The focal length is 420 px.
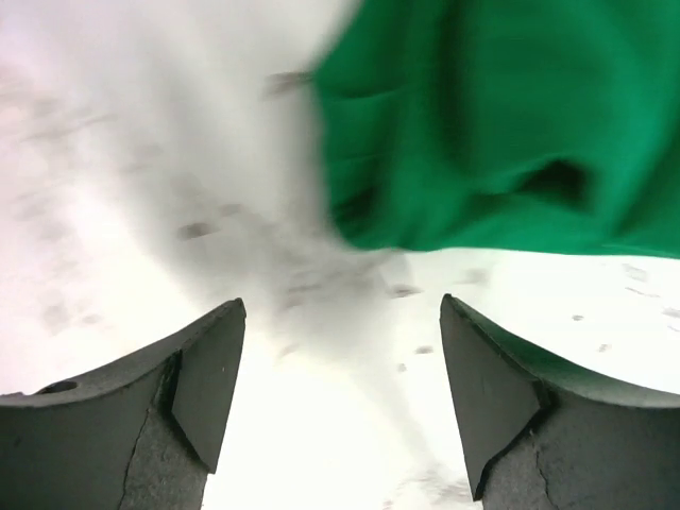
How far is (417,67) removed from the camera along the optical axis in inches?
5.21

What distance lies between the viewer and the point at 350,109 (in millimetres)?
137

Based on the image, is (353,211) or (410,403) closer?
(353,211)

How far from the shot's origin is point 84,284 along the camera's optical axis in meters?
0.16

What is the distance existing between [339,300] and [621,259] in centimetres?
12.2

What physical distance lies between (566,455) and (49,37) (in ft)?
0.56

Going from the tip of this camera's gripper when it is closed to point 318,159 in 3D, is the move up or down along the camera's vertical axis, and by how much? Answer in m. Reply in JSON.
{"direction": "up", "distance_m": 0.053}

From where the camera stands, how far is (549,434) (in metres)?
0.07

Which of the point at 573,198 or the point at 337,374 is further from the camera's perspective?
the point at 337,374

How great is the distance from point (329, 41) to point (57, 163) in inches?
4.02

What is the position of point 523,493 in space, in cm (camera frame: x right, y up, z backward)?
(3.5, -4.7, -8.2)

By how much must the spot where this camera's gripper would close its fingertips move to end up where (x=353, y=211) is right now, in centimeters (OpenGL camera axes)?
(0.4, 3.5, -0.5)

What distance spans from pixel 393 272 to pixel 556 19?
0.330ft

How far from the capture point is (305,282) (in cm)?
17.0

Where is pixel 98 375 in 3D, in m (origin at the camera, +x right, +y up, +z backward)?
(-0.049, -0.023, -0.081)

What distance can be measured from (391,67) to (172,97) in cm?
7.2

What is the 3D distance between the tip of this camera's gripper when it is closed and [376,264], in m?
0.03

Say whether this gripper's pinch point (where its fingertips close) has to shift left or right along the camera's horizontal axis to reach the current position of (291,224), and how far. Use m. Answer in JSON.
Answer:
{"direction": "left", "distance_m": 0.019}

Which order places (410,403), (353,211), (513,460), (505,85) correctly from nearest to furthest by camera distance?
(513,460)
(505,85)
(353,211)
(410,403)

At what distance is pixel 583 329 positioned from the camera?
192mm

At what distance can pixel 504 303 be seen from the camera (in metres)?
0.18

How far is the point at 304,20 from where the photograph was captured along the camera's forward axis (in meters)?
0.13

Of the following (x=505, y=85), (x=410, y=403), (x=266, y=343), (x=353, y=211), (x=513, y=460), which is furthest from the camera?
(x=410, y=403)

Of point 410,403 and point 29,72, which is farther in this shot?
point 410,403

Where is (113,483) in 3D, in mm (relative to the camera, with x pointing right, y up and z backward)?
(-39, -38, -68)

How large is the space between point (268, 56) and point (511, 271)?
0.411 feet

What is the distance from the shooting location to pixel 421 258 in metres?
0.17
